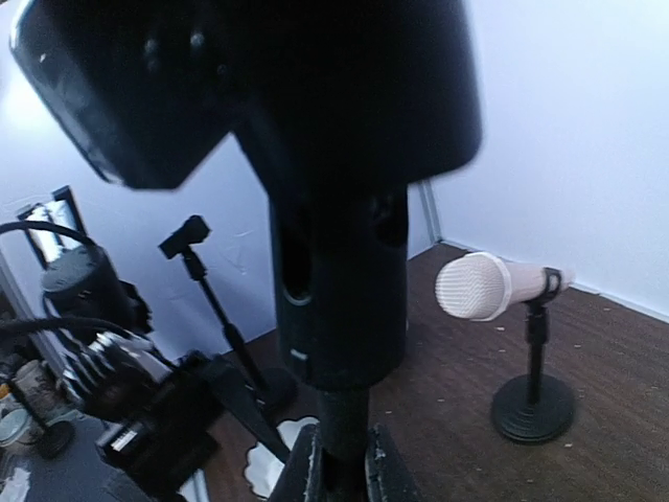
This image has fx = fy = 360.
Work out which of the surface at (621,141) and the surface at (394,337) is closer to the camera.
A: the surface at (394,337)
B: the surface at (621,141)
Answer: A
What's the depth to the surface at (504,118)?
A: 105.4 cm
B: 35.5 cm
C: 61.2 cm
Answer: C
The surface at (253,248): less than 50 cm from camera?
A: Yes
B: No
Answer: B
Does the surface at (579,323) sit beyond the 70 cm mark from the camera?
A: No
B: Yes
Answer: A
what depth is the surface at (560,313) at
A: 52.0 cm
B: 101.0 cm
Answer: A
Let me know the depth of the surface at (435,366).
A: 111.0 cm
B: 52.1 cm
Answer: B
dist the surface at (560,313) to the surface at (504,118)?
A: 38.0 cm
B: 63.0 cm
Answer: A
